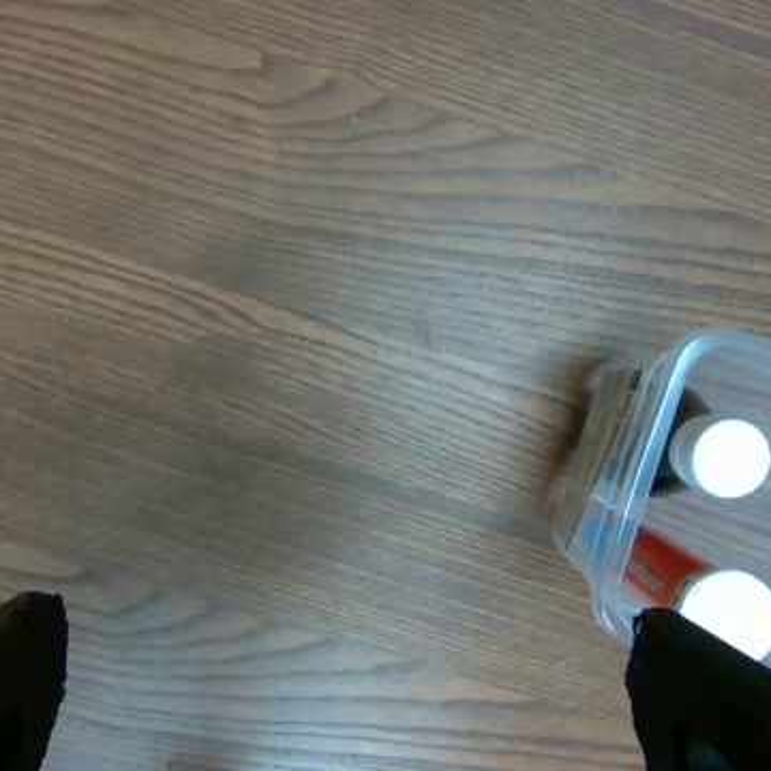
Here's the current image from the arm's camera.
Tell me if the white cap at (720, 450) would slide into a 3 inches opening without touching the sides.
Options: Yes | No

Yes

